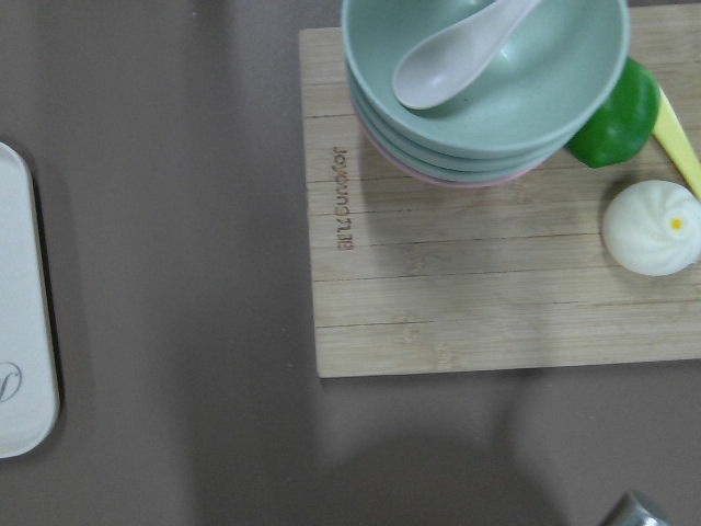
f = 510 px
**Depth estimate for point (x=654, y=54), please. I need it in cm.**
34.4 cm

**Depth estimate for point (x=595, y=479), please. I need it in cm.**
34.2 cm

**Depth estimate for point (x=610, y=72), please. I need it in cm.**
23.5 cm

**Depth estimate for point (x=68, y=139), please. I need it in cm.**
37.0 cm

**Depth estimate for point (x=195, y=264), please. I need it in cm.**
36.1 cm

**Depth estimate for point (x=129, y=228), please. I need it in cm.**
36.4 cm

